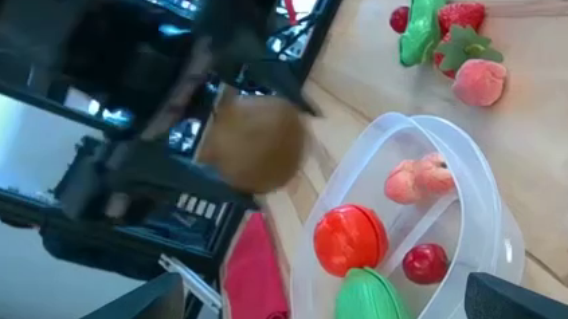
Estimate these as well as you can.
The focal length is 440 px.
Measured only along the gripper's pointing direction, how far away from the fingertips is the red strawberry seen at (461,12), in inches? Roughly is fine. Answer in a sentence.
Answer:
Measured along the approach axis, the fingertips are short of the red strawberry seen at (461,12) by 10 inches.
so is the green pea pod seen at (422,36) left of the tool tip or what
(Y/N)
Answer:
N.
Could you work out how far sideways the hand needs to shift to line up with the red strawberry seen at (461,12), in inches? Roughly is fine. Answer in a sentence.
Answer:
The left/right displacement of the red strawberry seen at (461,12) relative to the tool tip is 4 inches right.
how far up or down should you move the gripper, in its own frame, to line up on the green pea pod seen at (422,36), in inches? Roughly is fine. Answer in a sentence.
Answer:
The gripper's vertical error to the green pea pod seen at (422,36), expressed in its own frame, is 3 inches up.
